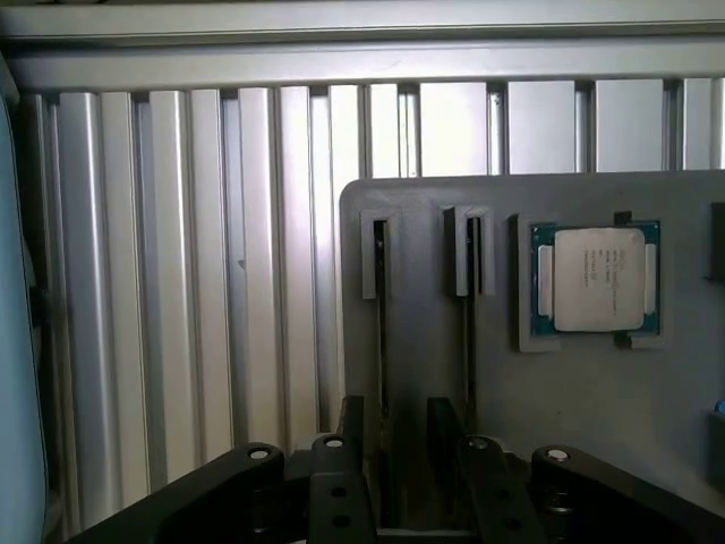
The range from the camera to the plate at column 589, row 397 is 19.7 centimeters.
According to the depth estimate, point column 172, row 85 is 20.1 centimeters from the camera.
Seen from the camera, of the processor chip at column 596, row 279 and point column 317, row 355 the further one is point column 317, row 355.
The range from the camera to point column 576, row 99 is 20.3 centimeters.
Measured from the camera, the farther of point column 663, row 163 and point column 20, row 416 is point column 663, row 163.
